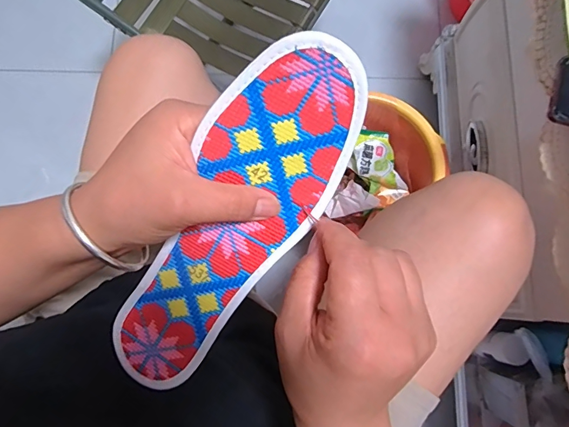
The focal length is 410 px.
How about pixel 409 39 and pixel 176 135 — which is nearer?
pixel 176 135

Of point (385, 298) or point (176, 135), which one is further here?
point (176, 135)

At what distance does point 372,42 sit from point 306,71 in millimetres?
904

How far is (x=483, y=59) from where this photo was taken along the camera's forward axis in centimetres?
71.7

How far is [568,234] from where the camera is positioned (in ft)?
1.485

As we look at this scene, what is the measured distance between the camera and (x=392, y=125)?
737 mm

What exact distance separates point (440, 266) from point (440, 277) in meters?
0.011

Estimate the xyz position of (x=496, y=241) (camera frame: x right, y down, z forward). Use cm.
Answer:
(19.8, 2.6, 38.3)

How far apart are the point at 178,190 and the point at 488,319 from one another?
344 mm

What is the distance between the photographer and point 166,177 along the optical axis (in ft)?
0.711

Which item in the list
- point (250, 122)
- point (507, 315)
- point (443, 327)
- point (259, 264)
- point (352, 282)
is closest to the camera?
point (352, 282)

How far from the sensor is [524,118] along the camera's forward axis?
59.9 cm

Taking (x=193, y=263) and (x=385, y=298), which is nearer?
(x=385, y=298)

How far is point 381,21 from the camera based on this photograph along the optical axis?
40.95 inches

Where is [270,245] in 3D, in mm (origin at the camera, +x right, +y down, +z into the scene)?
(-8, 20, 257)

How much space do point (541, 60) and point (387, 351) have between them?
1.613 ft

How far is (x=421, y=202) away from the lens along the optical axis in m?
0.425

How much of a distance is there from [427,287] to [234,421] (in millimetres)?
208

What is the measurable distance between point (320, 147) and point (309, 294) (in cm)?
8.2

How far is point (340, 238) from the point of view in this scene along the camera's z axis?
0.702ft

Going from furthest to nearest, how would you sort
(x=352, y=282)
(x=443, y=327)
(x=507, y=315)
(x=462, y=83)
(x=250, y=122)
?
(x=462, y=83) > (x=507, y=315) > (x=443, y=327) > (x=250, y=122) > (x=352, y=282)

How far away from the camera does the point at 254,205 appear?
235 millimetres

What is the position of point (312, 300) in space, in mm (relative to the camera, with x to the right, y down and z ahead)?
(15, 47, 222)
